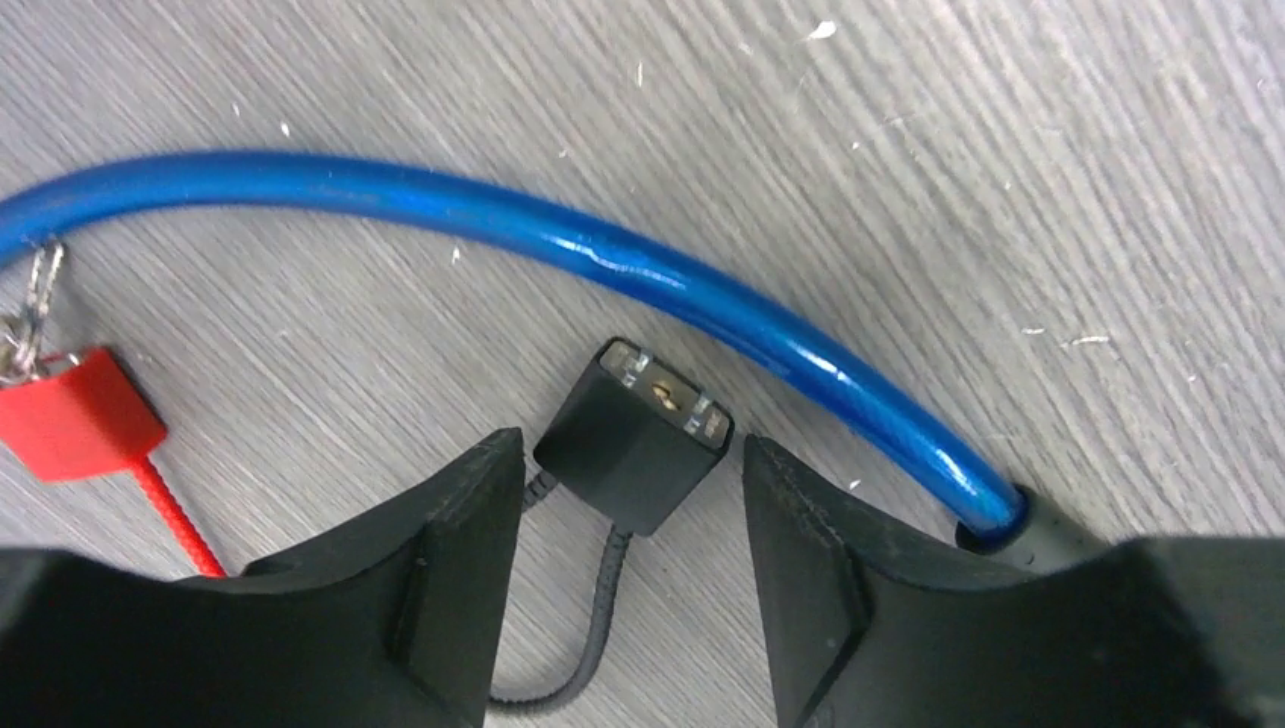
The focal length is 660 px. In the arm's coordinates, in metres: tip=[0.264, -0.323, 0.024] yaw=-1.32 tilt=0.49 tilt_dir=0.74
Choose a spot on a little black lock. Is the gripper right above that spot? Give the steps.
Little black lock: pixel (637, 433)
Where the gripper would land: (628, 446)
Error right in the image ≈ 0.004 m
Error up in the image ≈ 0.007 m
Image right, in the arm's axes = (cos(yaw), sin(yaw)) = (cos(-1.32), sin(-1.32)) = (0.248, -0.969)
Image up, in the arm's axes = (-sin(yaw), cos(yaw)) = (0.969, 0.248)
Move = error right × image right + error up × image up = 0.004 × (0.248, -0.969) + 0.007 × (0.969, 0.248) = (0.008, -0.002) m
Target = tip + move = (0.264, -0.323) + (0.008, -0.002) = (0.272, -0.325) m
Length of the move = √(0.008² + (-0.002)²) = 0.008 m
Lined up (within 0.02 m)? 0.008 < 0.02, so yes
